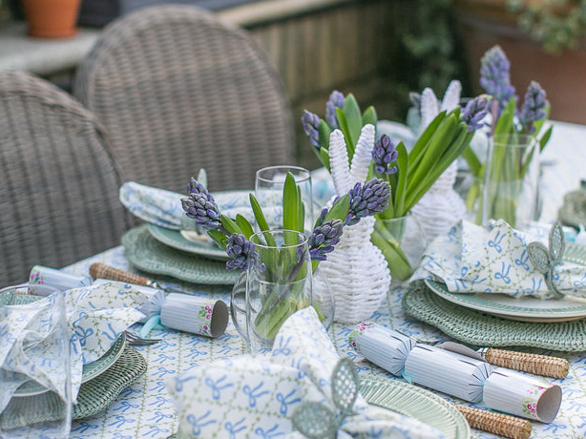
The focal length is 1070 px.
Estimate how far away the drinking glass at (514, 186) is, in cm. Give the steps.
Opposite edges: (517, 134), (513, 227)
Actual size ~ 11.6 cm
Apparent size = sqrt((517 - 513)**2 + (227 - 134)**2) = 93 px
Distance = focal length * actual size / apparent size = 1070 * 11.6 / 93 = 133.5 cm
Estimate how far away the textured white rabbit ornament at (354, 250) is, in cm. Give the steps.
Opposite edges: (338, 129), (359, 321)
Actual size ~ 21.4 cm
Apparent size = sqrt((359 - 338)**2 + (321 - 129)**2) = 193 px
Distance = focal length * actual size / apparent size = 1070 * 21.4 / 193 = 118.6 cm
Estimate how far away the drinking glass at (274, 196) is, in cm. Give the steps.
Opposite edges: (282, 165), (282, 227)
Actual size ~ 7.6 cm
Apparent size = 227 - 165 = 62 px
Distance = focal length * actual size / apparent size = 1070 * 7.6 / 62 = 131.2 cm
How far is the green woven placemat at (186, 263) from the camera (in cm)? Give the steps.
Opposite edges: (123, 234), (231, 285)
Actual size ~ 14.7 cm
Apparent size = sqrt((231 - 123)**2 + (285 - 234)**2) = 119 px
Distance = focal length * actual size / apparent size = 1070 * 14.7 / 119 = 132.2 cm
